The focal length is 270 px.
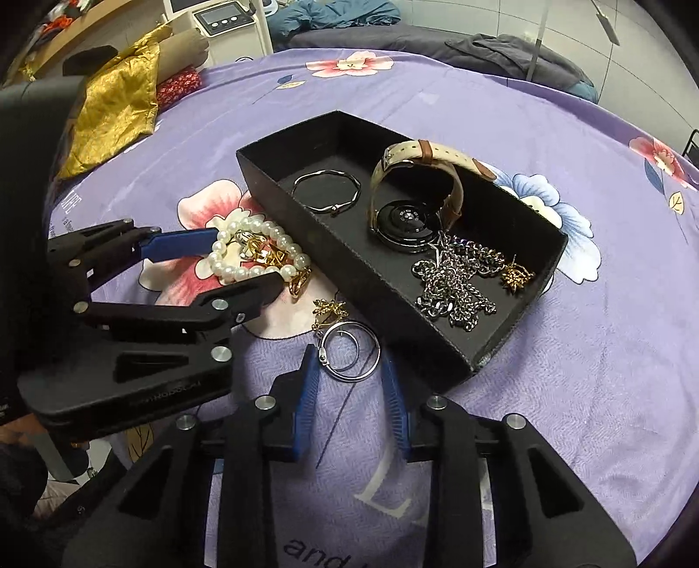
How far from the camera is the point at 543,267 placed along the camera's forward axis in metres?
0.118

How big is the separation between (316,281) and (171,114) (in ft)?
1.722

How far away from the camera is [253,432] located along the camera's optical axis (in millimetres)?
65

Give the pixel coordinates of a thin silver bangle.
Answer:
(326,190)

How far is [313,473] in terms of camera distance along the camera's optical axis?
96 millimetres

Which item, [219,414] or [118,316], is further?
[219,414]

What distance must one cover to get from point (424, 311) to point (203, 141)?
31.9 cm

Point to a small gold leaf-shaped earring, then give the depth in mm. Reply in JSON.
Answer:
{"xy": [518, 275], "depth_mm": 132}

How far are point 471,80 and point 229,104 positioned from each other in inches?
15.93

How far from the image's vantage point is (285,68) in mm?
402

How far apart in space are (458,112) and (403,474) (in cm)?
35.2

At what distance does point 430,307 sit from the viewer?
13.1 centimetres

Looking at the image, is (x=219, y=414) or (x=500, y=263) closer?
(x=219, y=414)

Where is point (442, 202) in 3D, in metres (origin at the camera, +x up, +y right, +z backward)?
(0.052, 0.061, -0.161)

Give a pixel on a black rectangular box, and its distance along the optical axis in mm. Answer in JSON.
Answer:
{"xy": [437, 345], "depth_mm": 85}

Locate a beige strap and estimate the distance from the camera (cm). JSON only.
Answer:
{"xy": [415, 192], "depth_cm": 17.4}

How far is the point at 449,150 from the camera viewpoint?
0.390ft

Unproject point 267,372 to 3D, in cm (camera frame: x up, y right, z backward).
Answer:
(-4.4, -4.0, -12.2)

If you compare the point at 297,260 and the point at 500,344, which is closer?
the point at 500,344

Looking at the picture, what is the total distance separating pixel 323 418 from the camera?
10.9cm

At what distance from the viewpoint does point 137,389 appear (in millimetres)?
54
